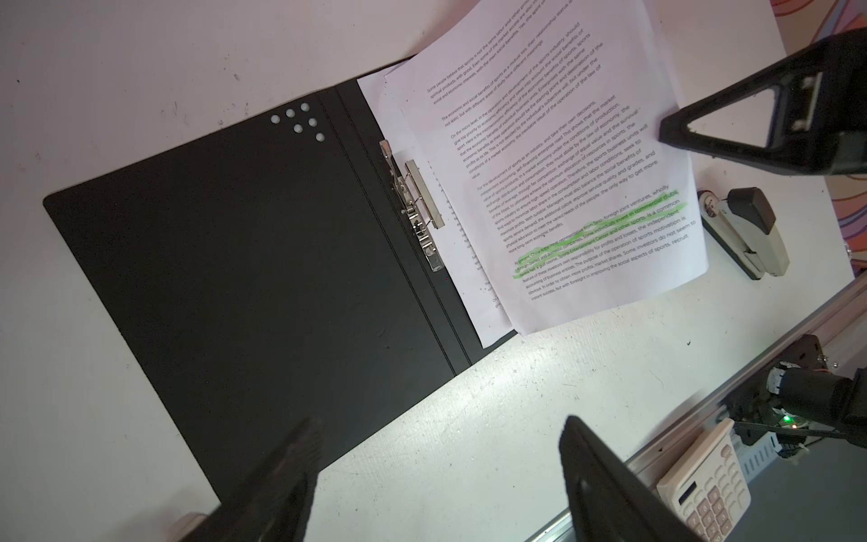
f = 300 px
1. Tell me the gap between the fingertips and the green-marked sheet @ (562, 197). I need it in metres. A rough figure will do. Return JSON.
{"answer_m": 0.26}
